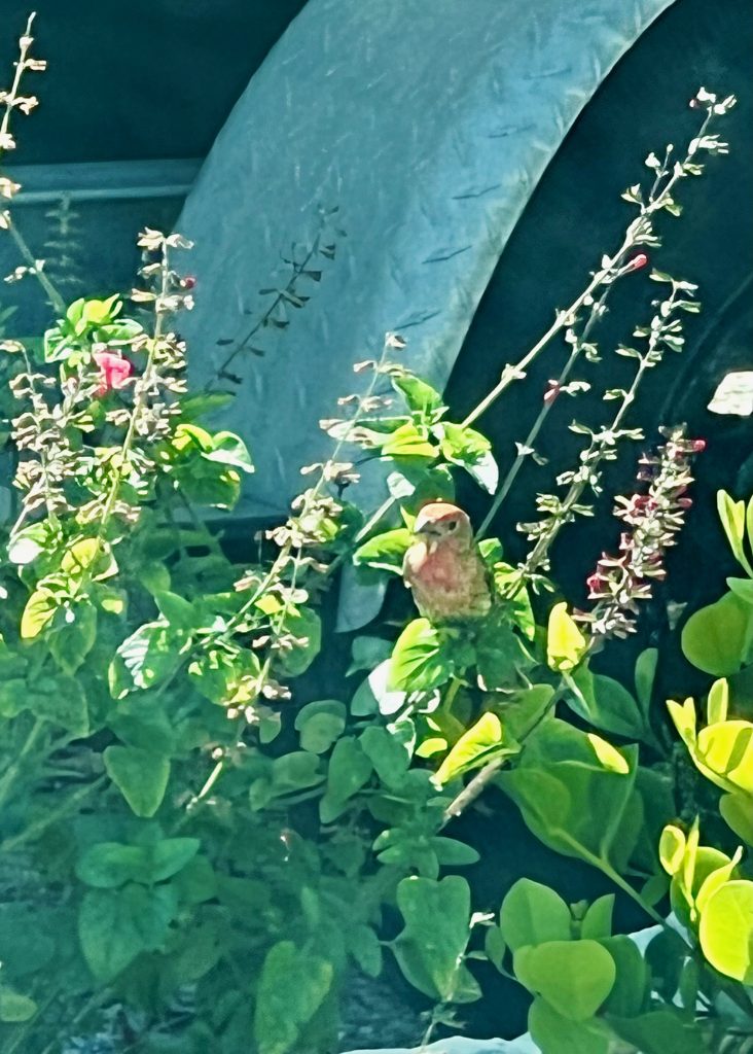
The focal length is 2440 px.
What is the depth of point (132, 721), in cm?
158.8
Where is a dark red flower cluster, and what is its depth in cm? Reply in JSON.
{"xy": [641, 537], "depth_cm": 160.1}
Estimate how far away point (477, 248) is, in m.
1.721
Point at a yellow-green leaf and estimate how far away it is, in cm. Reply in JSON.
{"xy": [472, 748], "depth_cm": 161.4}
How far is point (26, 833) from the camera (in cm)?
160.6
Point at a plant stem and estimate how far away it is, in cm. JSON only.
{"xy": [541, 414], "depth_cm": 170.1}
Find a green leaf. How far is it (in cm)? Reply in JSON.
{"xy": [576, 795], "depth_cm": 168.4}
